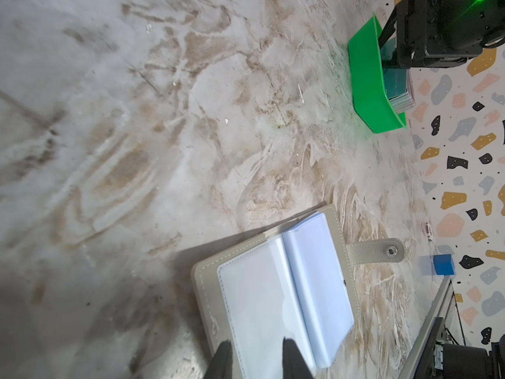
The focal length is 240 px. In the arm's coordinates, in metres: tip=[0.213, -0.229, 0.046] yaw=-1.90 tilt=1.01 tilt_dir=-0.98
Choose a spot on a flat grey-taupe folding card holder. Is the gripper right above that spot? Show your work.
Flat grey-taupe folding card holder: pixel (207, 291)
Going straight down, the gripper lands at: (204, 345)
Gap right in the picture ≈ -0.006 m
Gap up in the picture ≈ 0.024 m
Picture right, in the arm's axes = (cos(yaw), sin(yaw)) = (cos(-1.90), sin(-1.90)) = (-0.323, -0.946)
Picture up, in the arm's axes = (-sin(yaw), cos(yaw)) = (0.946, -0.323)
Move = gap right × picture right + gap up × picture up = -0.006 × (-0.323, -0.946) + 0.024 × (0.946, -0.323) = (0.025, -0.002) m
New position = tip + move = (0.213, -0.229) + (0.025, -0.002) = (0.238, -0.231) m
Length of the move = √(0.025² + (-0.002)²) = 0.025 m
Lined up (within 0.02 m)? 0.025 ≥ 0.02, so no
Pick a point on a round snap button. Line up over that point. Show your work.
Round snap button: pixel (390, 251)
Going straight down, the gripper lands at: (204, 345)
Gap right in the picture ≈ 0.161 m
Gap up in the picture ≈ 0.056 m
Picture right, in the arm's axes = (cos(yaw), sin(yaw)) = (cos(-1.90), sin(-1.90)) = (-0.323, -0.946)
Picture up, in the arm's axes = (-sin(yaw), cos(yaw)) = (0.946, -0.323)
Move = gap right × picture right + gap up × picture up = 0.161 × (-0.323, -0.946) + 0.056 × (0.946, -0.323) = (0.001, -0.170) m
New position = tip + move = (0.213, -0.229) + (0.001, -0.170) = (0.214, -0.399) m
Length of the move = √(0.001² + (-0.170)²) = 0.170 m
Already lined up (within 0.02 m)? 0.170 ≥ 0.02, so no
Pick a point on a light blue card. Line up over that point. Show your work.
Light blue card: pixel (320, 277)
Going straight down, the gripper lands at: (204, 345)
Gap right in the picture ≈ 0.091 m
Gap up in the picture ≈ 0.033 m
Picture right, in the arm's axes = (cos(yaw), sin(yaw)) = (cos(-1.90), sin(-1.90)) = (-0.323, -0.946)
Picture up, in the arm's axes = (-sin(yaw), cos(yaw)) = (0.946, -0.323)
Move = gap right × picture right + gap up × picture up = 0.091 × (-0.323, -0.946) + 0.033 × (0.946, -0.323) = (0.002, -0.097) m
New position = tip + move = (0.213, -0.229) + (0.002, -0.097) = (0.215, -0.326) m
Length of the move = √(0.002² + (-0.097)²) = 0.097 m
Already lined up (within 0.02 m)? 0.097 ≥ 0.02, so no
